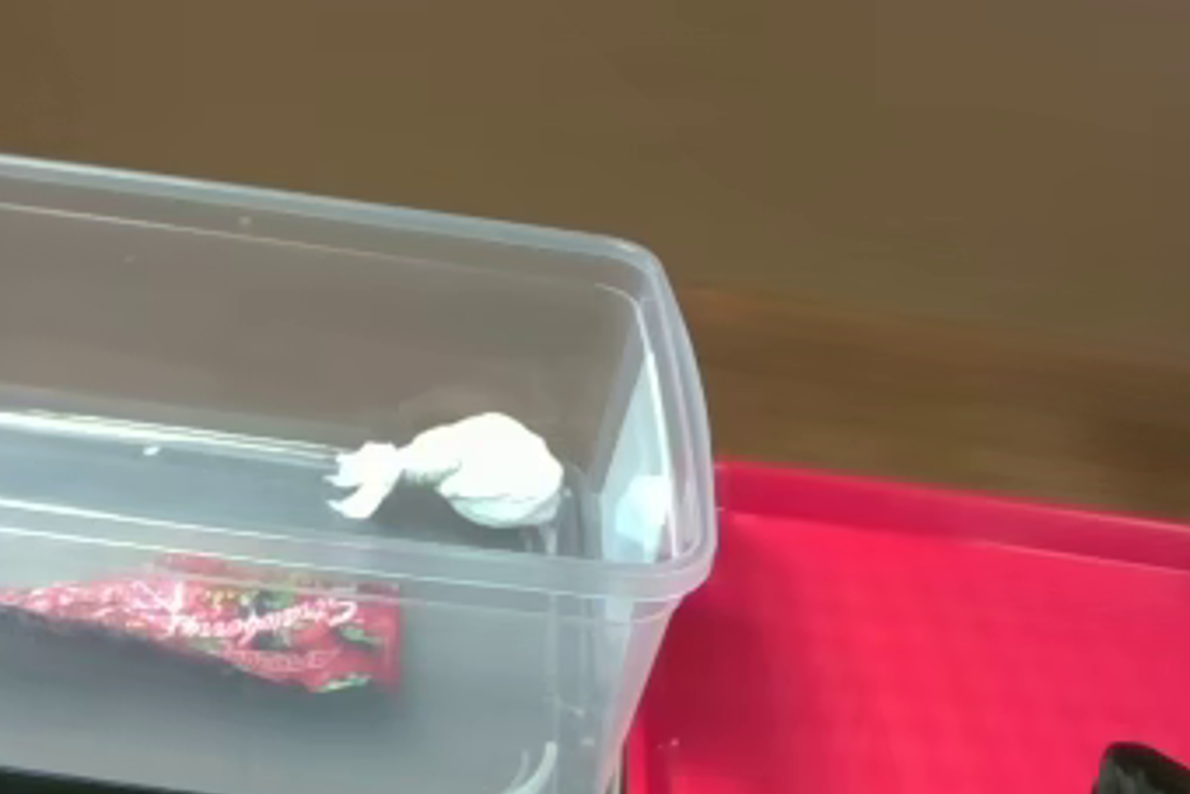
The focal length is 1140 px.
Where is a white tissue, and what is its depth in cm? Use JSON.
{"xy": [481, 456], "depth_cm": 38.9}
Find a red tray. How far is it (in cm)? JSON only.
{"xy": [932, 638], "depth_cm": 39.0}
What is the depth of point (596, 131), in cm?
58.7
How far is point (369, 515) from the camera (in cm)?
39.4
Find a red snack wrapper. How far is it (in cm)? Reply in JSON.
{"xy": [302, 631], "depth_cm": 33.4}
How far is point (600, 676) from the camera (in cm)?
26.1
